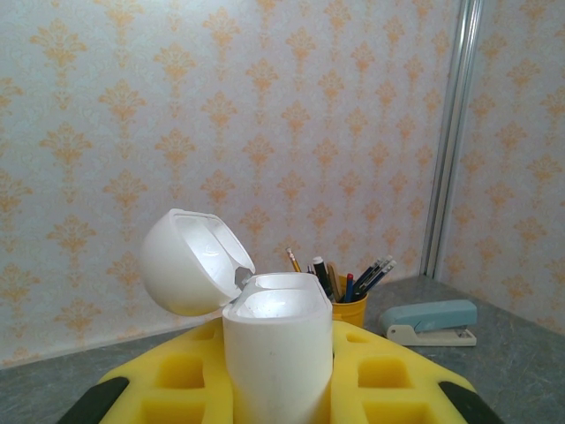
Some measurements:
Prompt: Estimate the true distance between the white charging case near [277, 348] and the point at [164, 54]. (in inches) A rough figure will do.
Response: About 21 in.

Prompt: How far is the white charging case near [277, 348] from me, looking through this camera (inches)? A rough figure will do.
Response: About 2 in.

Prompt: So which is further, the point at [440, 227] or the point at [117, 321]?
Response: The point at [440, 227].

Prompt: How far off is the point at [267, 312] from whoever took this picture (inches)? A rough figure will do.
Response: About 3 in.

